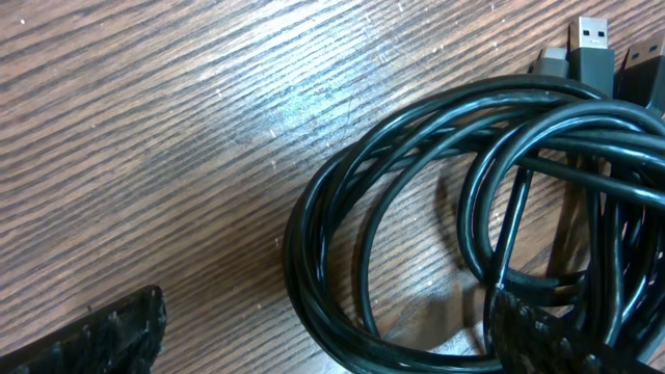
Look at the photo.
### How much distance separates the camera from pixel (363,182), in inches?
about 4.4 inches

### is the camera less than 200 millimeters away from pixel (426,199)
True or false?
true

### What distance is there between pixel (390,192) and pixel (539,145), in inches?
about 1.9 inches

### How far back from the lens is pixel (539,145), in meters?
about 0.103 meters

